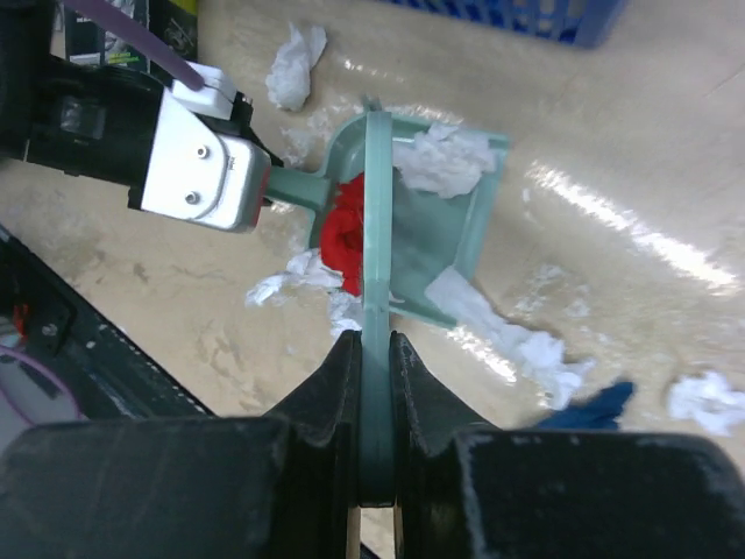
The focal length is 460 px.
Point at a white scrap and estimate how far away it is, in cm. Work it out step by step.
Location: (446, 160)
Edges: (404, 181), (488, 139)
Size in the image = √((488 - 404)² + (181 - 139)²) = 94 px
True size ≈ 6.7 cm
Depth = focal length · true size / size in the image = 460 · 6.7 / 94 = 32.8 cm
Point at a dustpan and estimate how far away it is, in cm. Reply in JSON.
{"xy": [438, 233], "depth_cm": 34.7}
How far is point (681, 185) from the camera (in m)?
0.292
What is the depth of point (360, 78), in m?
0.359
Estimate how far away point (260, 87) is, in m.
0.391
